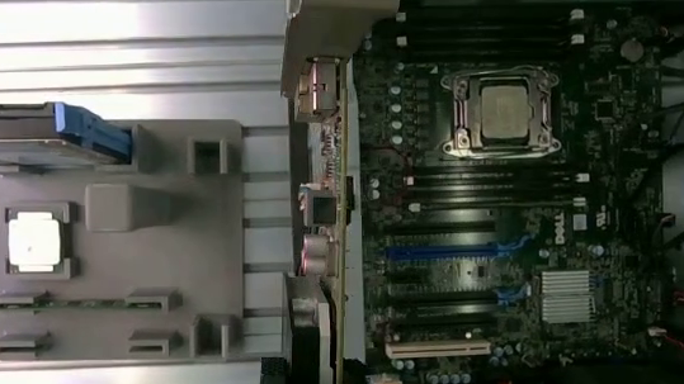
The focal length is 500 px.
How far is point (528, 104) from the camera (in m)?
0.42
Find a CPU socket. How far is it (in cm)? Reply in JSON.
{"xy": [500, 104], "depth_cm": 41.7}
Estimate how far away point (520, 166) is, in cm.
42.4
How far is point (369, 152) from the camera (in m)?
0.42
